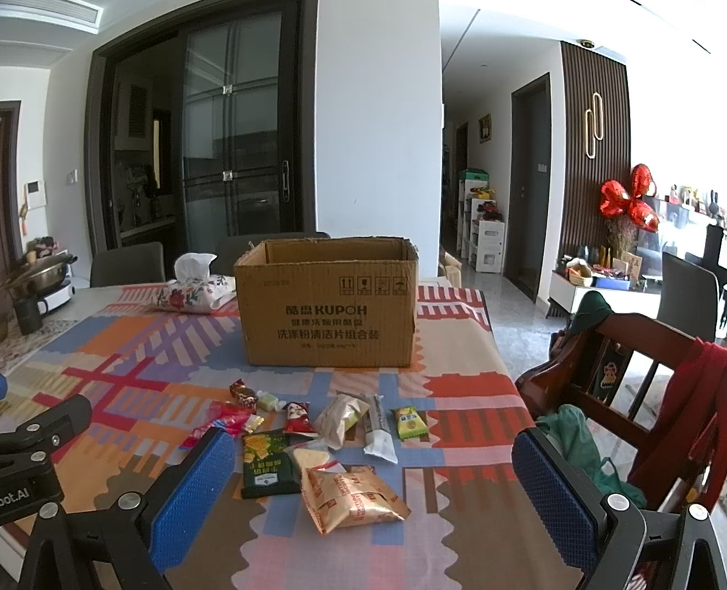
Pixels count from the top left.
The surface at (616,261) nearer to the lens than the surface at (315,46)? no
Give me the depth of the surface at (550,286). (Unit: cm) about 239 cm
Estimate the distance from the camera to the surface at (525,338). (Unit: cm) about 212 cm
For this image, determine the depth of the surface at (533,357). (Unit: cm) about 188 cm
Which one's further back, the surface at (570,196) or the surface at (128,298)? the surface at (570,196)
How far off is the surface at (616,261) from the surface at (525,338), in cm? about 103 cm
